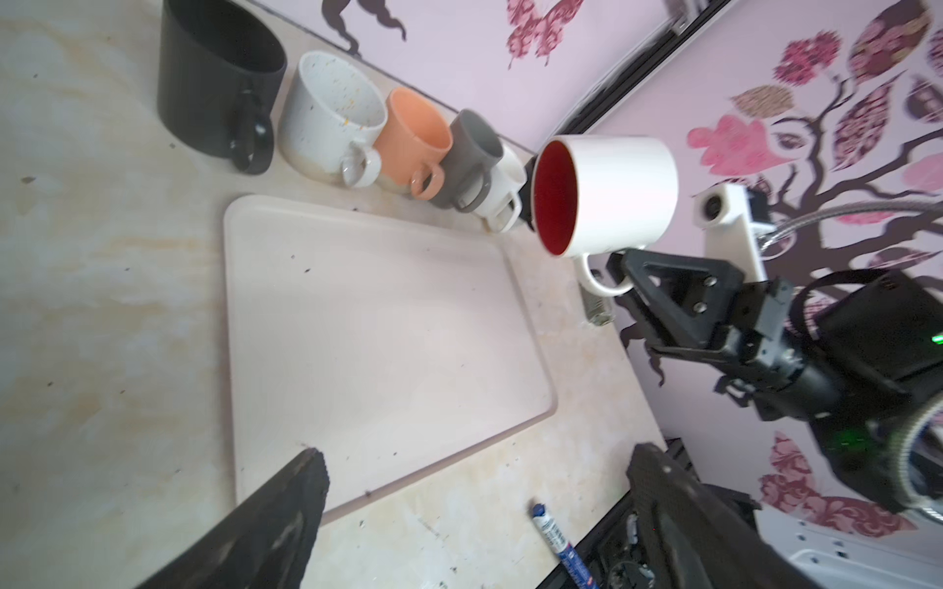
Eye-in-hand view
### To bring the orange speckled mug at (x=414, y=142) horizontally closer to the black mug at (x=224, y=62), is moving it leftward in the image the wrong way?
no

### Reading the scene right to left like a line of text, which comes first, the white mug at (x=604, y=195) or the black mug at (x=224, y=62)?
the white mug

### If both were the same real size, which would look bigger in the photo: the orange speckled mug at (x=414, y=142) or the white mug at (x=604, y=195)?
the white mug

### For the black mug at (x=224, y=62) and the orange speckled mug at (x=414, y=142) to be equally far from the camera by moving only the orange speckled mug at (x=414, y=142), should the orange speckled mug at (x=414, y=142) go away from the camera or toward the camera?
toward the camera

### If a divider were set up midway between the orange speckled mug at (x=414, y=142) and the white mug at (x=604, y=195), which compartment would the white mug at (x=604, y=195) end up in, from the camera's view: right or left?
right

